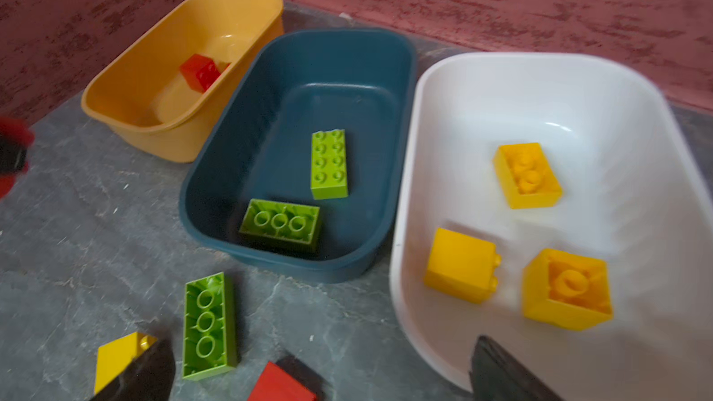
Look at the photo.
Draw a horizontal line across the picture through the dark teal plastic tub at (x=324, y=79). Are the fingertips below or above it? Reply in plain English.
The fingertips appear below the dark teal plastic tub at (x=324, y=79) in the picture.

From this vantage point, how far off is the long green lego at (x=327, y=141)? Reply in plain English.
By my estimate, the long green lego at (x=327, y=141) is 30 centimetres from the camera.

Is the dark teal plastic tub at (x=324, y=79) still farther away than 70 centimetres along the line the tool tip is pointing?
no

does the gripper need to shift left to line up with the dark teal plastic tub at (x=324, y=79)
no

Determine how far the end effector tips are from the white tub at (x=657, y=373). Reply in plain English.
The distance from the fingertips to the white tub at (x=657, y=373) is 21 centimetres.

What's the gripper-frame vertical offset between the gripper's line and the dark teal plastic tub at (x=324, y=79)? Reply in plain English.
To bring the jaws onto the dark teal plastic tub at (x=324, y=79) vertically in the wrist view, the gripper should travel 3 centimetres up.

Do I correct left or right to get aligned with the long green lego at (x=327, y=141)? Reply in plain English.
From the hand's current position, the long green lego at (x=327, y=141) is to the right.

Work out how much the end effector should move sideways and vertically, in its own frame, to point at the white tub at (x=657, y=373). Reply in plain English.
In the gripper's frame, pointing the fingers straight at the white tub at (x=657, y=373) calls for a shift of 19 centimetres right and 8 centimetres down.

